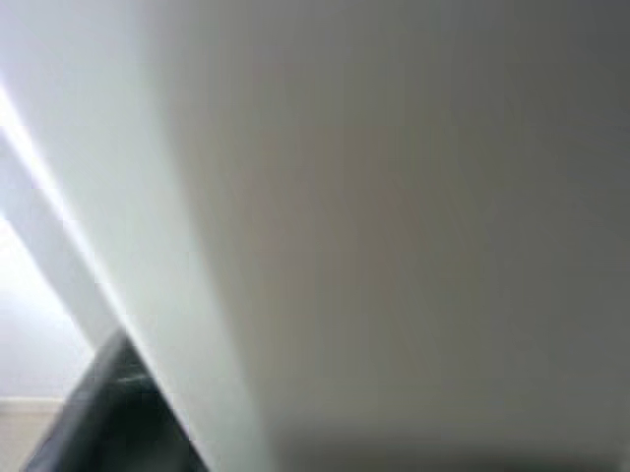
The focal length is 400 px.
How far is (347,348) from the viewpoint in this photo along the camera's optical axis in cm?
4.3

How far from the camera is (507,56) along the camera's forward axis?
2.8 centimetres

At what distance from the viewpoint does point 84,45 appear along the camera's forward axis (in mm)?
32

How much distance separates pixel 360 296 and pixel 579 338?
0.85 inches

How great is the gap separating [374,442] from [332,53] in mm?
47

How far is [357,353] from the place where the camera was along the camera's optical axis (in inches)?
1.71

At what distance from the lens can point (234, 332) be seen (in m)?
0.04

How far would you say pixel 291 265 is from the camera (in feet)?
0.13

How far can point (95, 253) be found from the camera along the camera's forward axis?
0.04m

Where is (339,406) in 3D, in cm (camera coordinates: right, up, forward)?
(0.2, -2.1, 4.9)

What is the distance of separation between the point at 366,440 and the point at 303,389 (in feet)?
0.04

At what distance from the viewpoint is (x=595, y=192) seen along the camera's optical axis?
3.2 centimetres

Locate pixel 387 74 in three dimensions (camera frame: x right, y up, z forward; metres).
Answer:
(0.005, 0.012, 0.030)

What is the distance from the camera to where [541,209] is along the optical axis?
33 mm

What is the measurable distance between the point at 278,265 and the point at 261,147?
0.47 inches

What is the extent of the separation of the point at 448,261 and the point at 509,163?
0.033 ft

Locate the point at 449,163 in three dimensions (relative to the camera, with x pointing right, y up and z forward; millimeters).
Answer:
(11, 6, 33)
